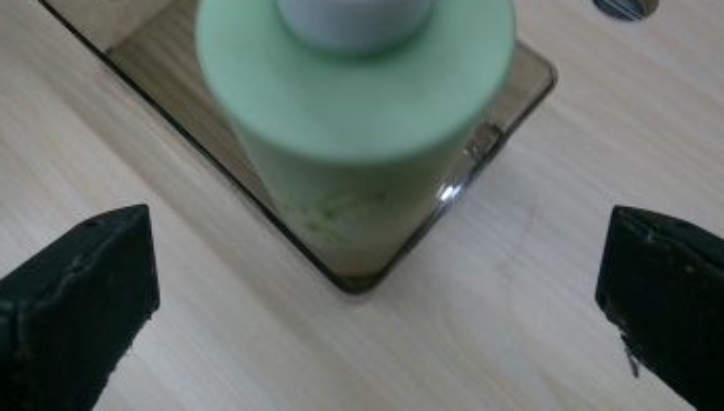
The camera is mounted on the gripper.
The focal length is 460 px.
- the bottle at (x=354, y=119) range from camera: 10.9 centimeters.
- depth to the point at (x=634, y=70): 32.1 centimeters.
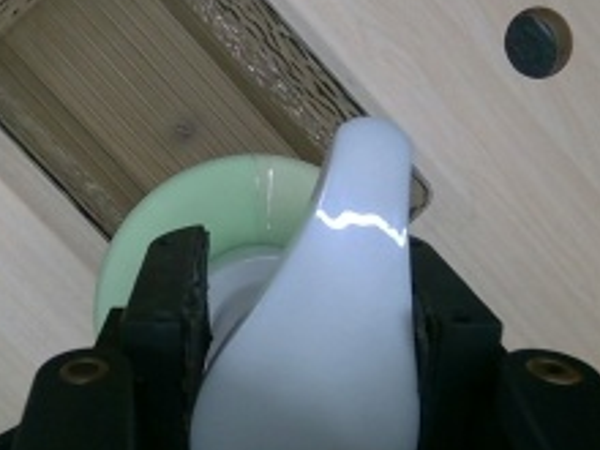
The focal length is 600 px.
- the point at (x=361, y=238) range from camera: 8.8 centimeters.
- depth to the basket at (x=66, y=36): 37.8 centimeters.
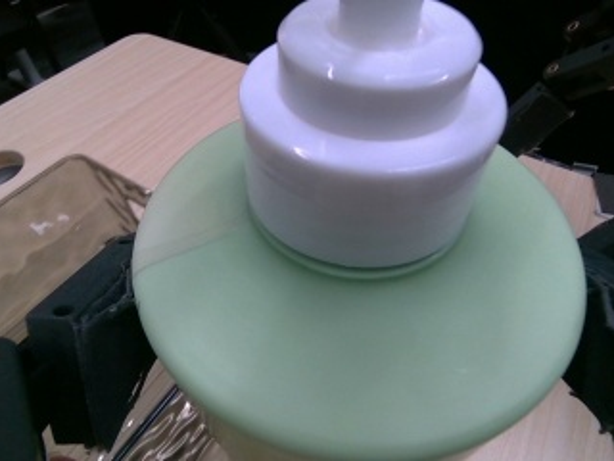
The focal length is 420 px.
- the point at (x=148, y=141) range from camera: 37.5 centimeters.
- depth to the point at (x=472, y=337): 6.0 centimeters.
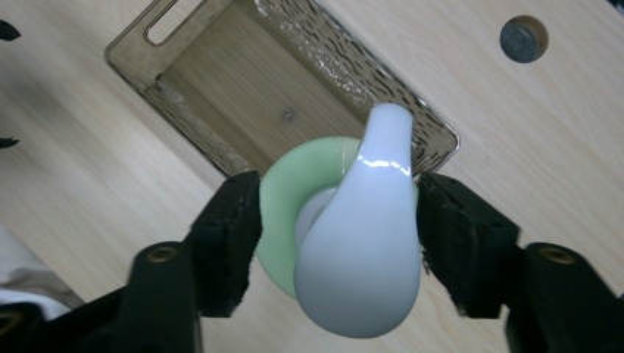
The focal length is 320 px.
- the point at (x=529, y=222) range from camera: 32.3 centimeters.
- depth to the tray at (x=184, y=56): 33.3 centimeters.
